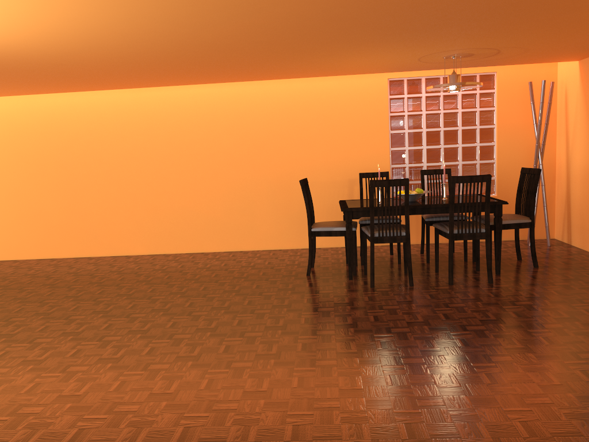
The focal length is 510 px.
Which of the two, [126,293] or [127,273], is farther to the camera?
[127,273]

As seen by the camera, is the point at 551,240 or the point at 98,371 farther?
the point at 551,240

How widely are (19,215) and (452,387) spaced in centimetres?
509

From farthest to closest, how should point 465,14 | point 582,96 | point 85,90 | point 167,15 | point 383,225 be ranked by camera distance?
point 85,90 → point 582,96 → point 383,225 → point 465,14 → point 167,15

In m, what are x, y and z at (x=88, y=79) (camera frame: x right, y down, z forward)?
(-1.70, -1.17, 4.22)

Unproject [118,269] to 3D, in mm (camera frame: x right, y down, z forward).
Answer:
(-1699, 463, 4917)

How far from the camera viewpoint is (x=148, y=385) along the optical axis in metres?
2.36

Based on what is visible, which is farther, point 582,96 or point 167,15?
point 582,96

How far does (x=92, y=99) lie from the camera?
17.6 ft

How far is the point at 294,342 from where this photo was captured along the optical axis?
9.14 ft

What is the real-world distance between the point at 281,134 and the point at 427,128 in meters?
1.50

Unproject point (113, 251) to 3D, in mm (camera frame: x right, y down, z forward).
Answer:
(-1983, 331, 5591)

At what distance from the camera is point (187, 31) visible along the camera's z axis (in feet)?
9.16

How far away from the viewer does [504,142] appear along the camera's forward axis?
5.19 m

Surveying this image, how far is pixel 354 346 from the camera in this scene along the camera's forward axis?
269cm

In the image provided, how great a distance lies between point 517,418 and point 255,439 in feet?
3.23

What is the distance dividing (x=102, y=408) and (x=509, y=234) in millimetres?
4444

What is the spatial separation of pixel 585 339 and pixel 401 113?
314 cm

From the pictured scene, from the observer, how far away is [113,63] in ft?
11.8

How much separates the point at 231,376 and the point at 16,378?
1070mm

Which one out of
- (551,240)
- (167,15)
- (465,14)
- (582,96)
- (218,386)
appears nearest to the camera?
(218,386)

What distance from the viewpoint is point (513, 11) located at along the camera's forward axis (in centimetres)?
274

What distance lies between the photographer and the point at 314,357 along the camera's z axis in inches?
101
